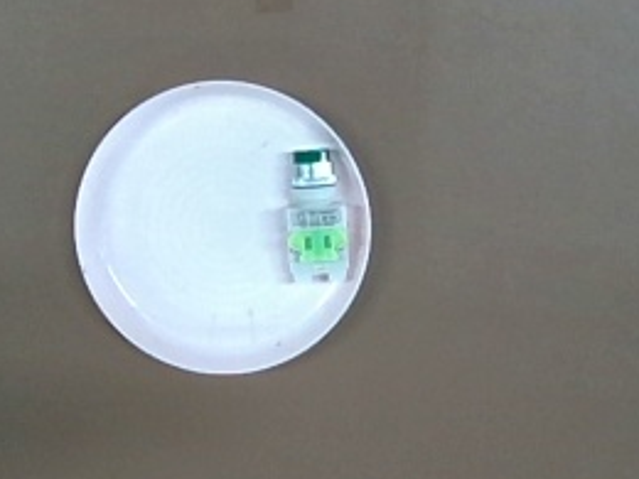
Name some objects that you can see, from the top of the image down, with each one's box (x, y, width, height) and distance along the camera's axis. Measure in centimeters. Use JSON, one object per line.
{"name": "white round plate", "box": [74, 81, 297, 292], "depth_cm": 60.9}
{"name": "small clear bottle", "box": [285, 147, 64, 135], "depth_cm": 58.4}

